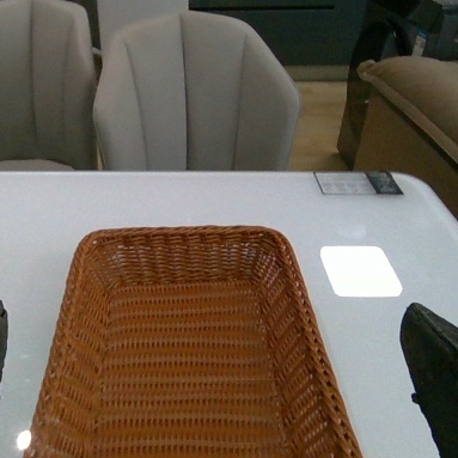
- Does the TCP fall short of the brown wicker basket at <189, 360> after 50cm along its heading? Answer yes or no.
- No
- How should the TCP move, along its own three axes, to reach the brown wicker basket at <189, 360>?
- 1.6cm right / 30.5cm down / 26.4cm forward
